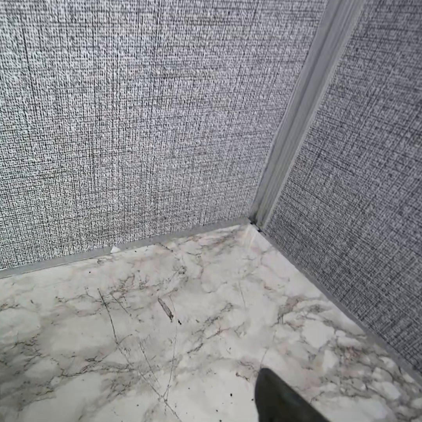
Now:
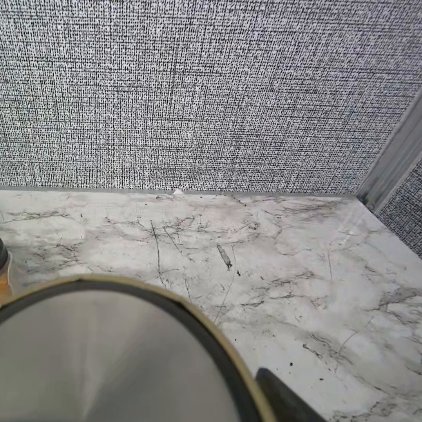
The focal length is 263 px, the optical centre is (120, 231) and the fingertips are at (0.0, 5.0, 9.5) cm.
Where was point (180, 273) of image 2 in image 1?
[135, 338]
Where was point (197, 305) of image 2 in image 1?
[154, 365]
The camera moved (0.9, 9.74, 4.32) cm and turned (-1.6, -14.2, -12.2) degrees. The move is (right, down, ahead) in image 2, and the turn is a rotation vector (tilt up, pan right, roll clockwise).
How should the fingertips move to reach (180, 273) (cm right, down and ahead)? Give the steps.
Match in image 1: (135, 338)
Lens distortion: small, but non-square pixels can throw off triangulation
Depth ≈ 32.8 cm
Right of the camera ≈ 7.5 cm
Down from the camera ≈ 5.0 cm
From the fingertips = (right, down, depth) - fingertips = (7.5, 5.0, 32.8) - (0.0, 5.0, 9.5) = (7.5, 0.0, 23.3) cm
Between the fingers? no
